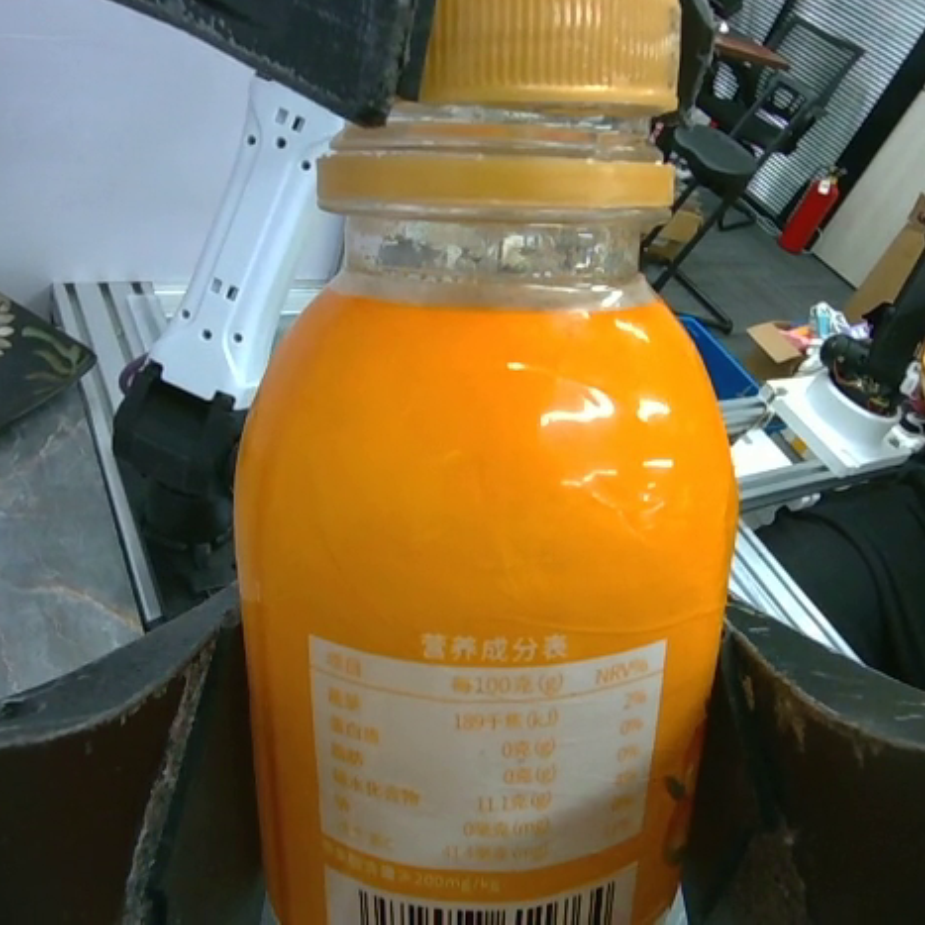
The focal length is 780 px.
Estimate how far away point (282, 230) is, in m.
0.449
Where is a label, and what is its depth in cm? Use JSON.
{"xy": [454, 767], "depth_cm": 8.0}
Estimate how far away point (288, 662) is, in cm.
8.6
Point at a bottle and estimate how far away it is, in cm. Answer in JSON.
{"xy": [488, 490], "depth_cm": 7.6}
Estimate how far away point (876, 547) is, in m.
0.867
